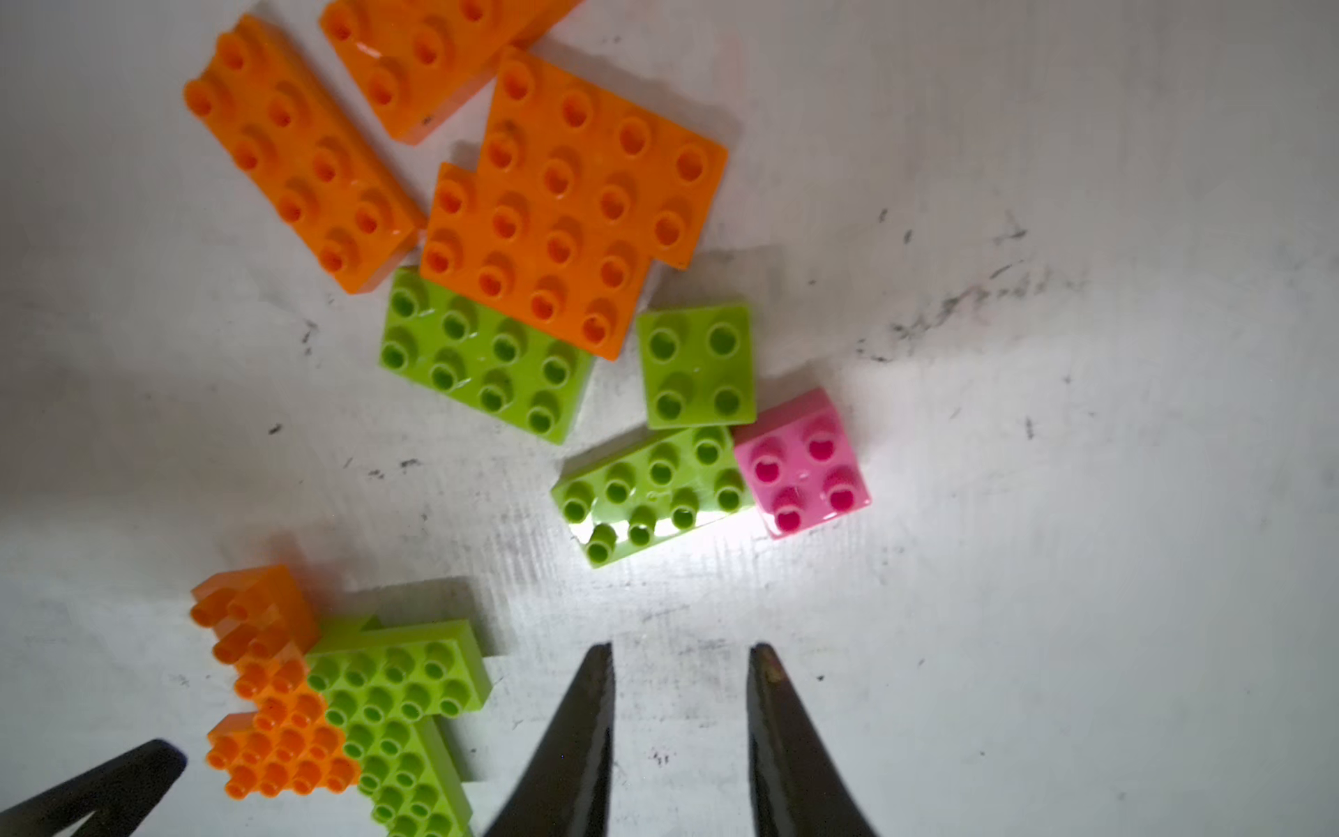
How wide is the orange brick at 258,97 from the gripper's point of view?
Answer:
1.3 inches.
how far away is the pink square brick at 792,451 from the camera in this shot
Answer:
5.5 inches.
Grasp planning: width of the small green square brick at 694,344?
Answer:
1.2 inches.
